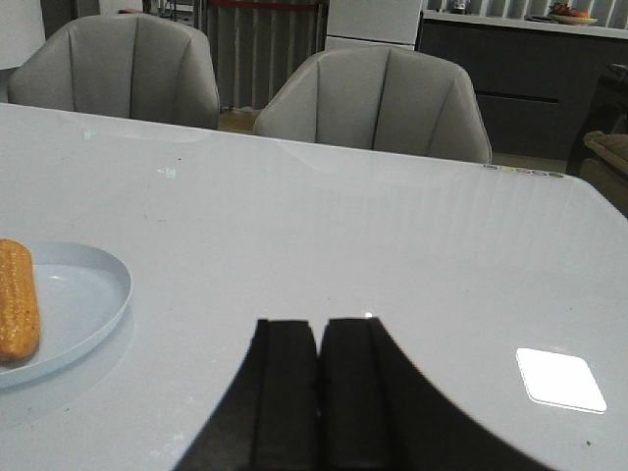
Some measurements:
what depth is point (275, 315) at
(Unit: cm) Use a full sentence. From the lens, point (275, 315) is about 42.2cm away.
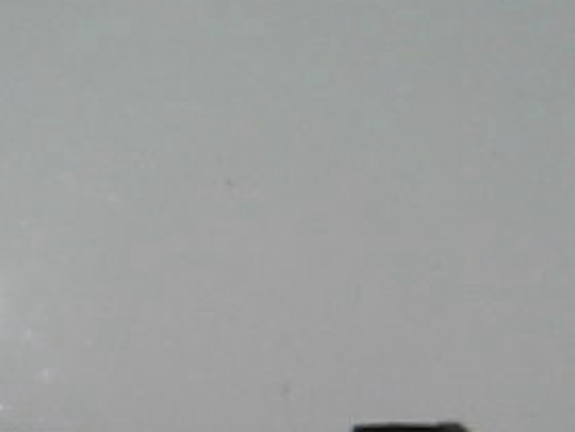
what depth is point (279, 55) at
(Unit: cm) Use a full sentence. From the lens, point (279, 55) is about 57.8cm away.
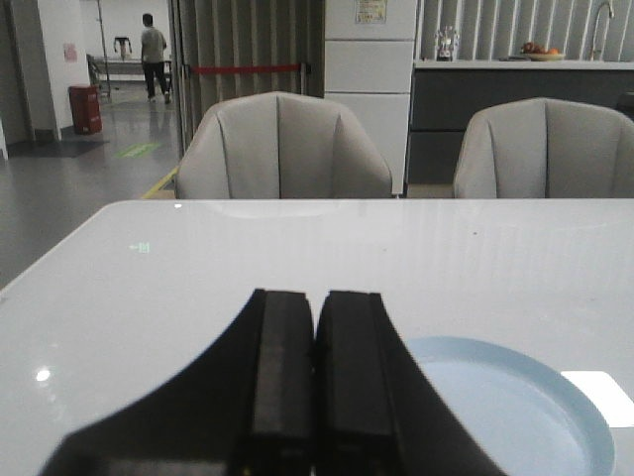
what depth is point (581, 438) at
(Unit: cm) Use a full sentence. From the lens, point (581, 438) is about 35.4cm away.
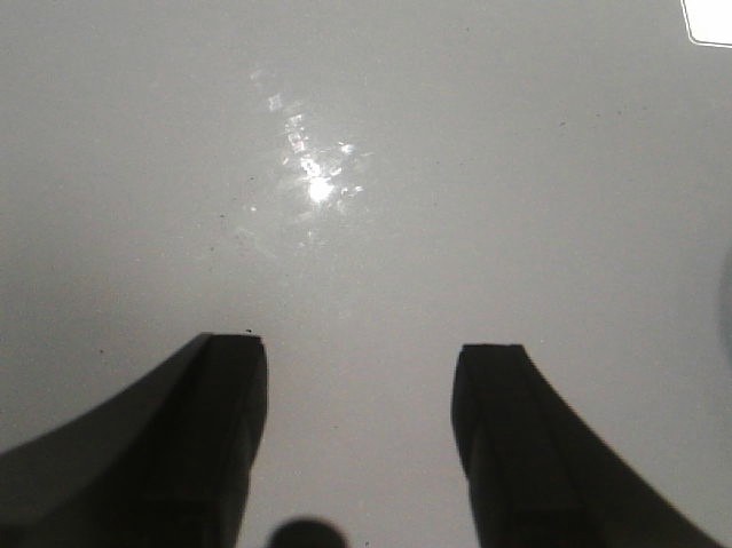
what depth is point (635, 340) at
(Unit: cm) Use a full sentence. From the lens, point (635, 340) is about 30.5cm away.
